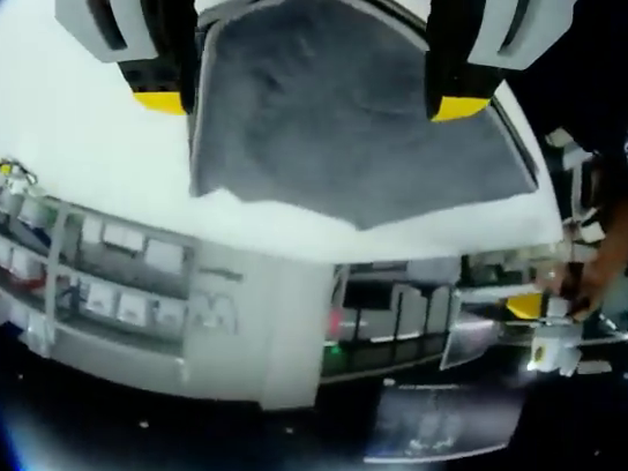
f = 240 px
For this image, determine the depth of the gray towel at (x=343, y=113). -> 6.6 in.
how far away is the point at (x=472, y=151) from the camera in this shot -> 7.2 in.
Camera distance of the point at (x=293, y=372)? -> 106.4 in.
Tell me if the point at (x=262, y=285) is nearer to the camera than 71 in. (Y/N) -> N.
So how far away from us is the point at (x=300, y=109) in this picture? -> 6.5 in.
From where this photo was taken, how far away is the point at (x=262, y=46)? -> 4.4 in.
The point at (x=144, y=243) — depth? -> 79.2 in.
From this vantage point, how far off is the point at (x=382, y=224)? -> 17.4 in.
